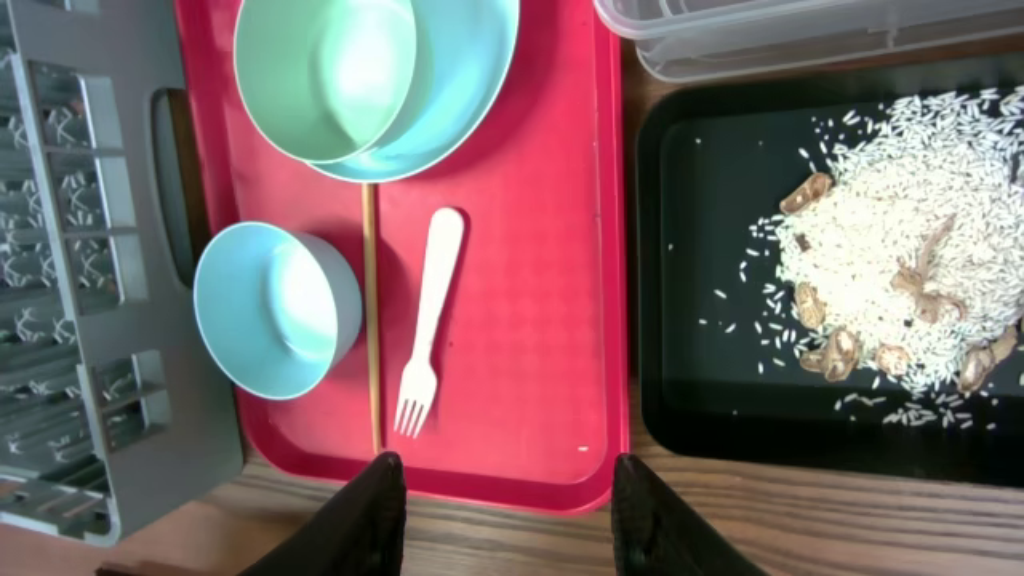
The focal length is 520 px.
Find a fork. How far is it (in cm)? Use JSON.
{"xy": [418, 391], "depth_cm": 35.8}
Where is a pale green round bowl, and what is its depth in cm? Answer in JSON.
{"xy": [325, 50], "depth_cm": 33.1}
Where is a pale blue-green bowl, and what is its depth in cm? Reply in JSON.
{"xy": [468, 29], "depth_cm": 29.8}
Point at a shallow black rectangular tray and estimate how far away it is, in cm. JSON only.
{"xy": [724, 133], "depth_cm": 27.2}
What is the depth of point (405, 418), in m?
0.365
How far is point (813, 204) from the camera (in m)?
0.261
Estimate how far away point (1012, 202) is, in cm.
23.8
